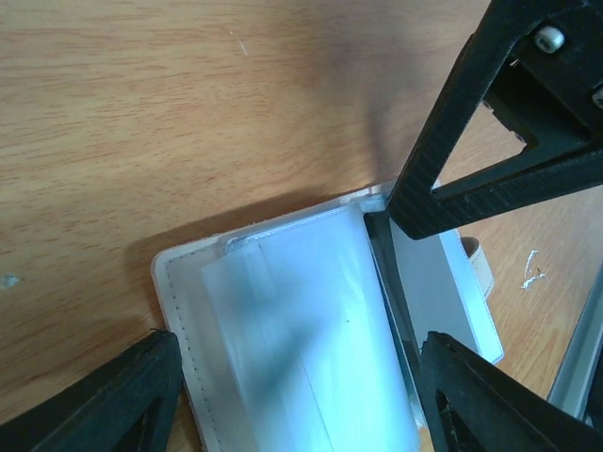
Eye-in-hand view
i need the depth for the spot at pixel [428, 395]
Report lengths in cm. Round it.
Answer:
Approximately 9cm
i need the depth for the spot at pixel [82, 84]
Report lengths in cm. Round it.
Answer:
Approximately 10cm
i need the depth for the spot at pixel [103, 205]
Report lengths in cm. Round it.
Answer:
Approximately 9cm
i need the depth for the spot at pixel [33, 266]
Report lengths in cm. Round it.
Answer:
Approximately 8cm
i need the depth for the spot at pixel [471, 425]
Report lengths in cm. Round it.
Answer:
Approximately 8cm
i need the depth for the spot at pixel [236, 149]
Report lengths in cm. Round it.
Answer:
Approximately 12cm
